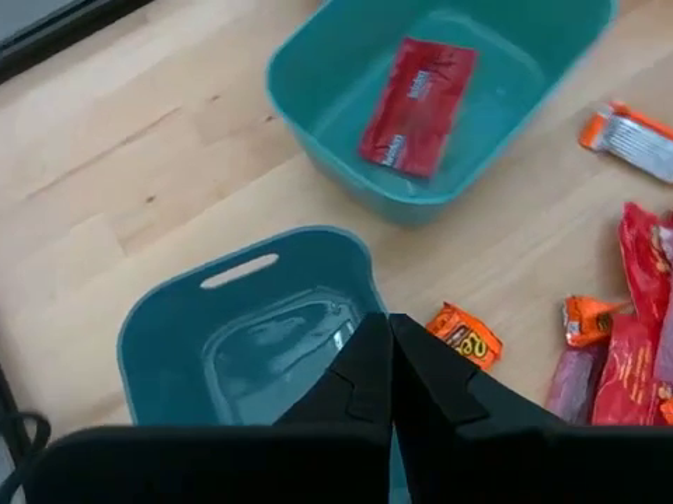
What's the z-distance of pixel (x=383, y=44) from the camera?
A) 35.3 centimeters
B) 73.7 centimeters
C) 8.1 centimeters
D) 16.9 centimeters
A
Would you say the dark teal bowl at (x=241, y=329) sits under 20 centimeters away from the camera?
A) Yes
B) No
B
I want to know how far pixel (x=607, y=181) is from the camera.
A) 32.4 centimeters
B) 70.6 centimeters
A
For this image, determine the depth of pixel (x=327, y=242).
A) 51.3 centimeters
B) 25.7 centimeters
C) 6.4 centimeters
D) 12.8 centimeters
B
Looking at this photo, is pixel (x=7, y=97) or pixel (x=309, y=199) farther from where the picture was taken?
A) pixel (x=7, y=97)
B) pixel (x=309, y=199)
A
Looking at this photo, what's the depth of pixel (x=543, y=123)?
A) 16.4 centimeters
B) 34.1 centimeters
B
